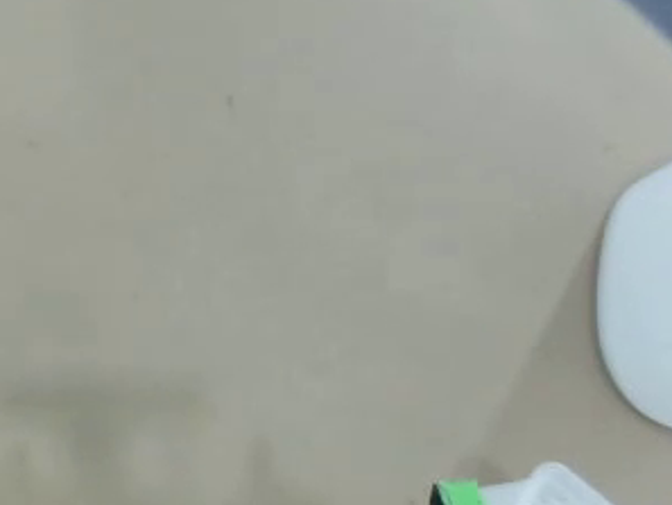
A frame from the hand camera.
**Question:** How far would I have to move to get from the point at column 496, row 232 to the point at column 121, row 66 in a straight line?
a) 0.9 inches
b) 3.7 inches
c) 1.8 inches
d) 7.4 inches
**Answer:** d)

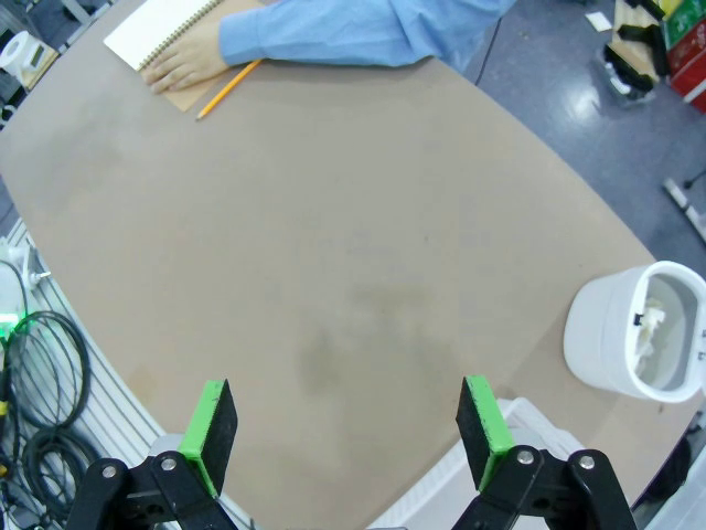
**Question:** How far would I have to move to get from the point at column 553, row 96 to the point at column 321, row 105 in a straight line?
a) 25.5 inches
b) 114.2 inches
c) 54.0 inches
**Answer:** c)

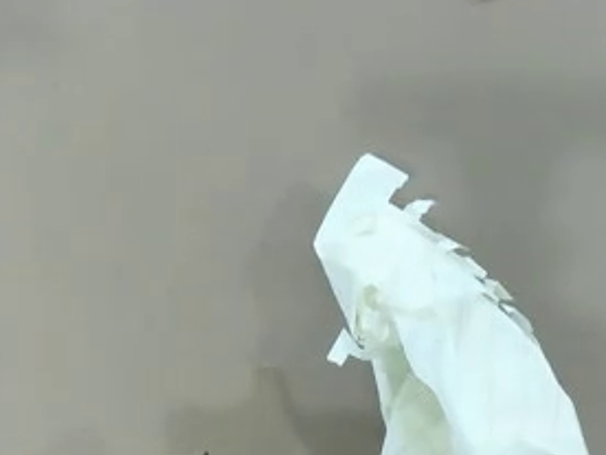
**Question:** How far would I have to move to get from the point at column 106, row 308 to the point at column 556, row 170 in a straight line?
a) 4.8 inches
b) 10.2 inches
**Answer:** a)

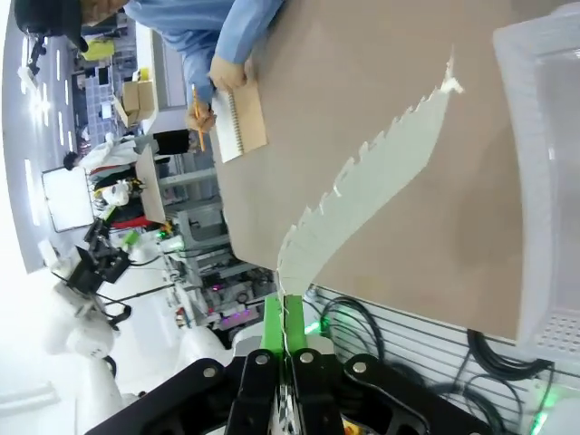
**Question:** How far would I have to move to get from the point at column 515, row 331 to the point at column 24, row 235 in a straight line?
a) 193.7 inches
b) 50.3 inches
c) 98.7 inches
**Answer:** a)

